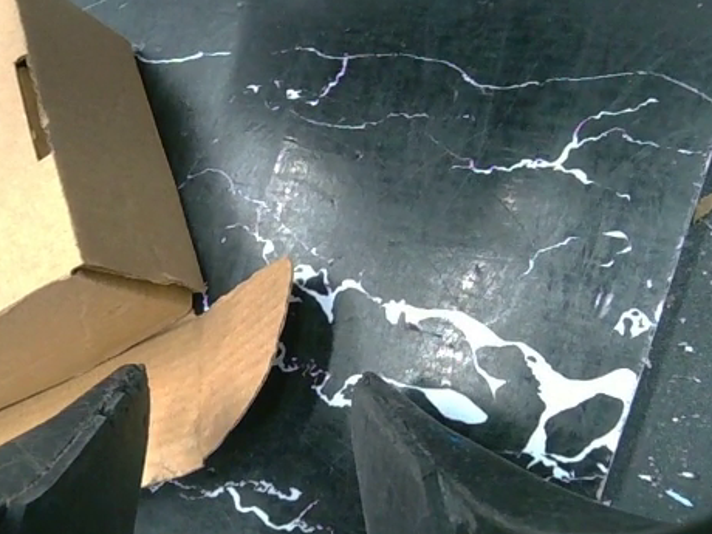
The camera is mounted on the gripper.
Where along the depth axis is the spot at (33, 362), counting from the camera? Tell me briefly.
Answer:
In camera coordinates, the spot at (33, 362) has a depth of 7.0 in.
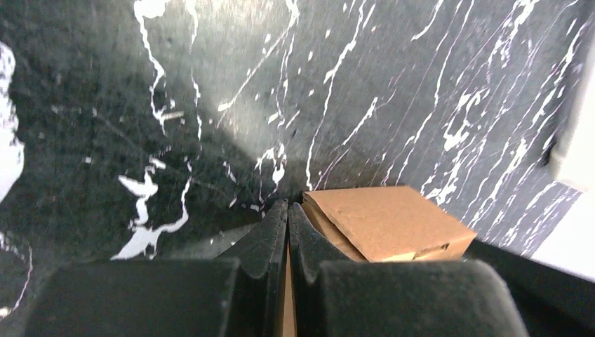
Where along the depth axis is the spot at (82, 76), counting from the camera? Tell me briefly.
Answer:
In camera coordinates, the spot at (82, 76) has a depth of 3.3 in.
